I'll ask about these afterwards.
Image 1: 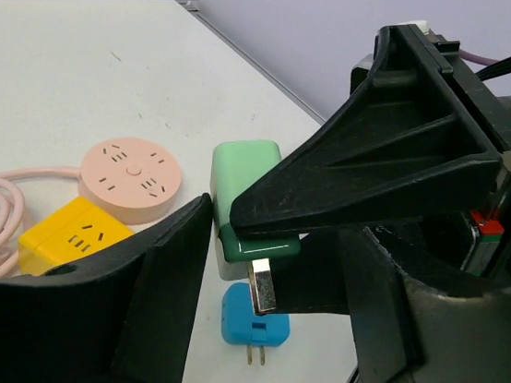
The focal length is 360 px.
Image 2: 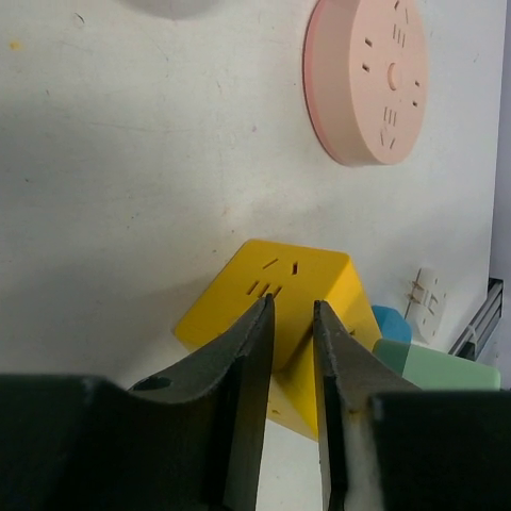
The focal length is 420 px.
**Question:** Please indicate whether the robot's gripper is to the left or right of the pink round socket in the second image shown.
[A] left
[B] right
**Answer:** A

